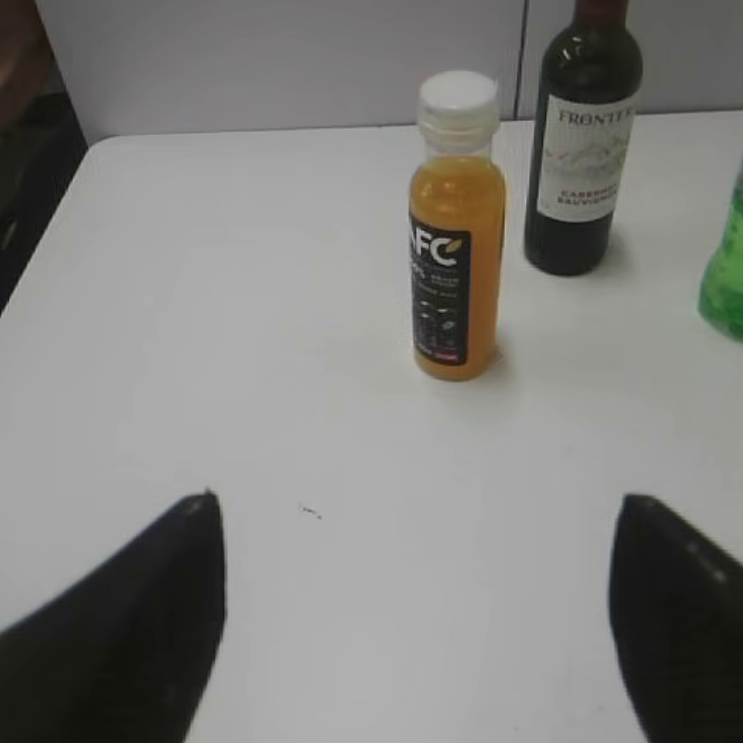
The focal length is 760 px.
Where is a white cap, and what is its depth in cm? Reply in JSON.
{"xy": [458, 102], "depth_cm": 34.8}
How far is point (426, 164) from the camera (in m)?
0.382
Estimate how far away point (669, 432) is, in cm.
44.7
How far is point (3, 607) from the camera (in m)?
0.374
